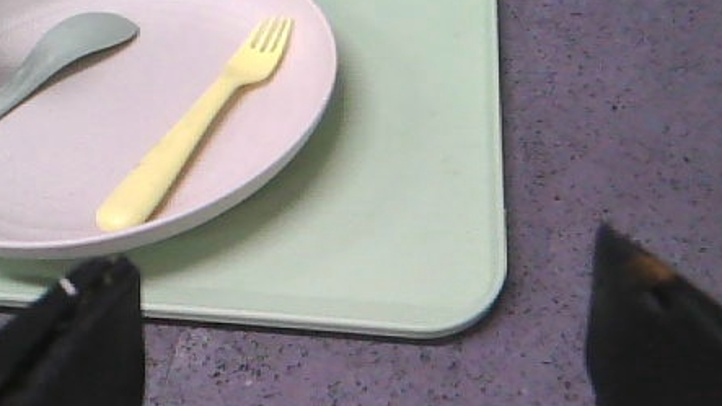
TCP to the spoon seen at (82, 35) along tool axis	32 centimetres
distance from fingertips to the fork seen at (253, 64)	32 centimetres
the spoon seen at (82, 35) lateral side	left
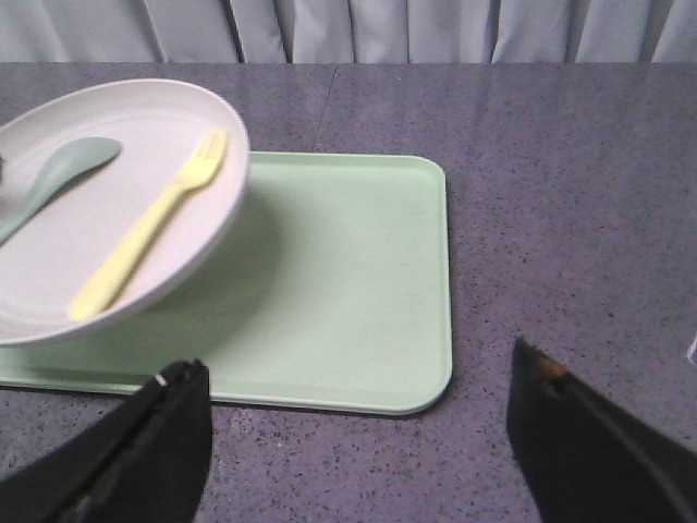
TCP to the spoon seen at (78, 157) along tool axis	31 centimetres
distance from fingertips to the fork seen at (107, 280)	26 centimetres
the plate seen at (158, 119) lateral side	left
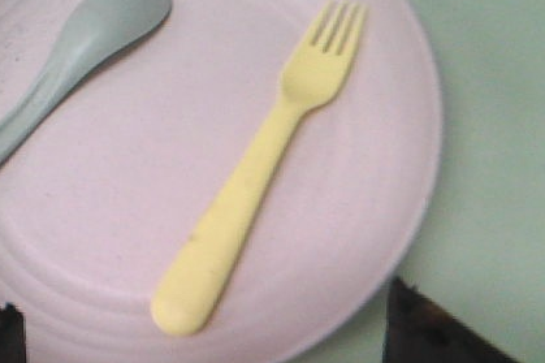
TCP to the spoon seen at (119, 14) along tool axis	20 centimetres
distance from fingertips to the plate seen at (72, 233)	16 centimetres
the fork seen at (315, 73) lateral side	right
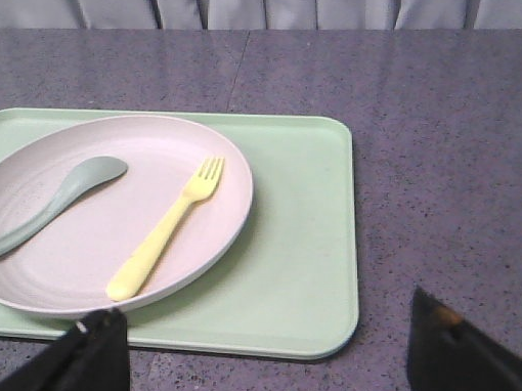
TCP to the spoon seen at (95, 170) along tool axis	32 centimetres
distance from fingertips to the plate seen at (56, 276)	29 centimetres
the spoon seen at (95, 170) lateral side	left
